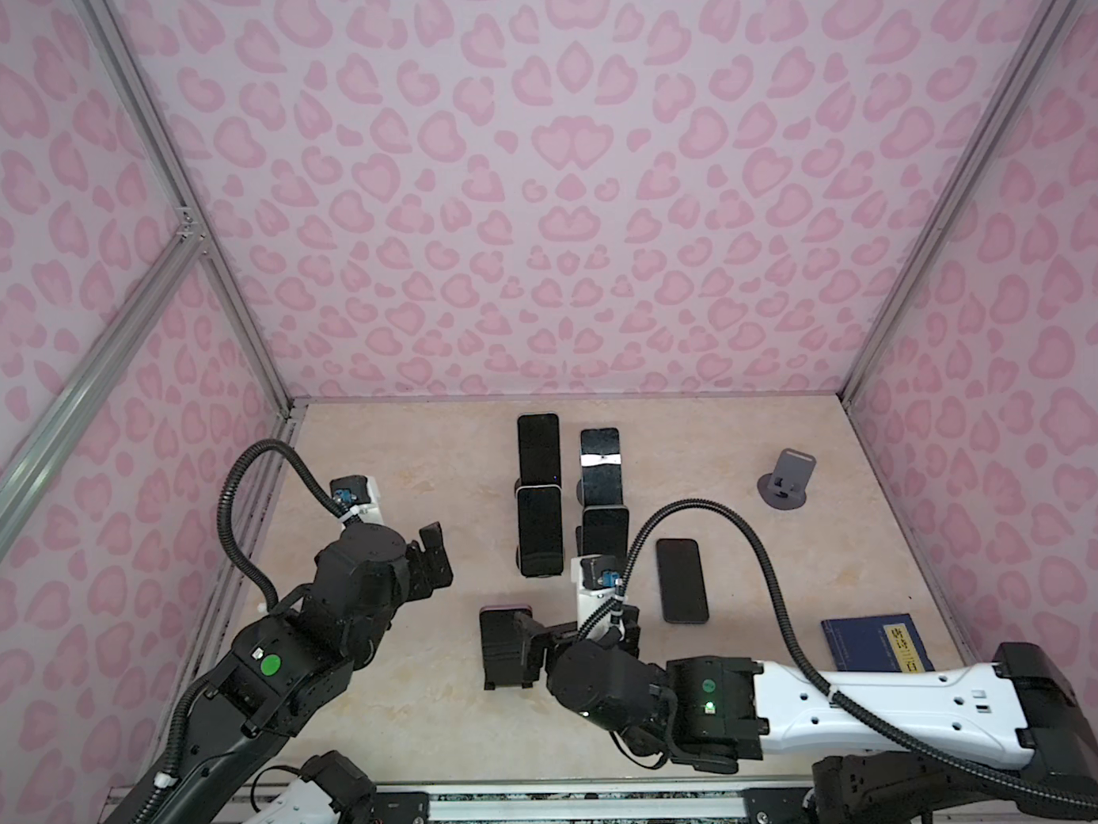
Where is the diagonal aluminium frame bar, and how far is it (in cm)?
(183, 246), 89.2 cm
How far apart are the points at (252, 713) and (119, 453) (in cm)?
54.5
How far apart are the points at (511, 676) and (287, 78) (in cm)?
88.5
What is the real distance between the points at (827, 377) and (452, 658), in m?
0.940
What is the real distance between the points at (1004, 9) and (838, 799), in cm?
99.0
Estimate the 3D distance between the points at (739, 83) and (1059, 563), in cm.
78.8
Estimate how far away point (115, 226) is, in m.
0.792
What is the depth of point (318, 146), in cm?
88.0
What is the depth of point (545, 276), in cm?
105.7
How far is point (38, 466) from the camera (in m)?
0.619
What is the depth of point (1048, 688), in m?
0.466
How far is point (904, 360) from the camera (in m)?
1.108
